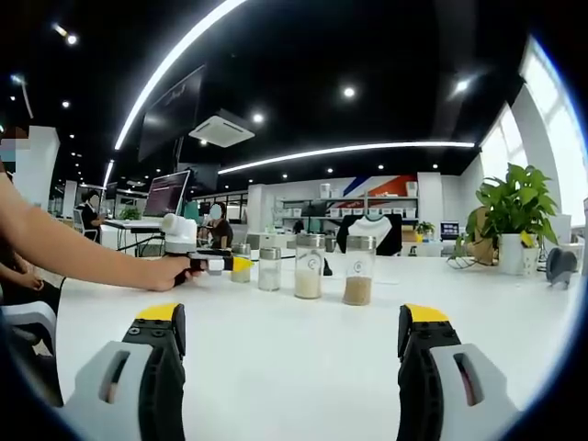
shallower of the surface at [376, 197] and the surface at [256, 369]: The surface at [256, 369]
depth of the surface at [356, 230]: 1.22 meters
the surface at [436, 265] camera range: 0.62 meters
